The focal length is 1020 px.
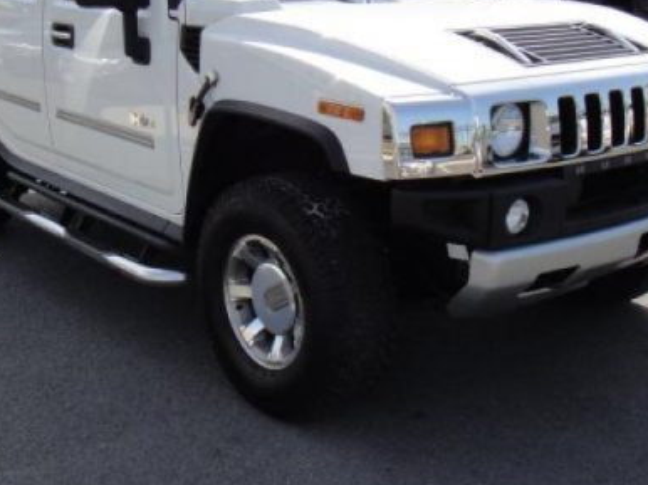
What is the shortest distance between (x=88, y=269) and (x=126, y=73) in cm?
163

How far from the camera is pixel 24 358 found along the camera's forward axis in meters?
4.46

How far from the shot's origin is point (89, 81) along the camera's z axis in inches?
184

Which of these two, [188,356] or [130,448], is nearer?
[130,448]

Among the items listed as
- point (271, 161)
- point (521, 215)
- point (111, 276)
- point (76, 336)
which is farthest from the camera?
point (111, 276)

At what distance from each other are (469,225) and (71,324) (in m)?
2.33

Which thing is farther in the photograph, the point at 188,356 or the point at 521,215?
the point at 188,356

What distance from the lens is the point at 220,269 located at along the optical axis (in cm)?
394

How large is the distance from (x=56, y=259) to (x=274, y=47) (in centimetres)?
272

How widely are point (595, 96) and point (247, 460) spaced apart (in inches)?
68.7

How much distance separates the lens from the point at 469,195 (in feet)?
10.7

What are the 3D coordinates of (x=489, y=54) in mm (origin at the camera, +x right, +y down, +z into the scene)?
(583, -664, 3581)

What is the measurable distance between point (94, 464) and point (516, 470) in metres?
1.44

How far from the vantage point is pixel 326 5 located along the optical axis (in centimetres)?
408

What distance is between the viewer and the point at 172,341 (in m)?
4.68

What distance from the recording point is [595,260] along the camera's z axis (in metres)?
3.53

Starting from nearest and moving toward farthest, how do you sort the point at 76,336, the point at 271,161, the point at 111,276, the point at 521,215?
the point at 521,215, the point at 271,161, the point at 76,336, the point at 111,276

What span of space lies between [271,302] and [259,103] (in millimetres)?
747

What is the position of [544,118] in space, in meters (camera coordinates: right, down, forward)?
(0.73, -0.41, 3.39)

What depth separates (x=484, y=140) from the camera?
3.28 meters

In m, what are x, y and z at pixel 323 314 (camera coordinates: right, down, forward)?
(0.00, 0.24, 3.50)

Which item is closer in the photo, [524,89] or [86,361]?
[524,89]

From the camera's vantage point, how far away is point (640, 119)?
12.1 ft
